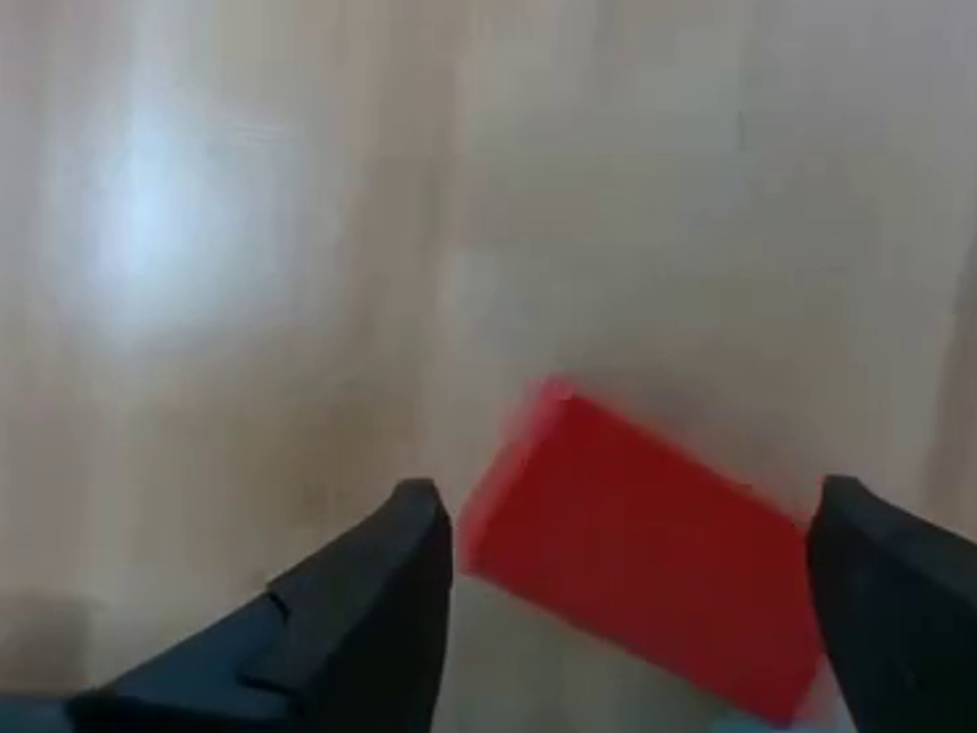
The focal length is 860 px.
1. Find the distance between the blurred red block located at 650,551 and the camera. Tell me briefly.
Roughly 12.5 cm from the viewpoint.
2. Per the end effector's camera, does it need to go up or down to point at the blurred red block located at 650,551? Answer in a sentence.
The gripper should go down.
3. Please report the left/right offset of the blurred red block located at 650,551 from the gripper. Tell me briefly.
Maybe 0.5 cm to the right.
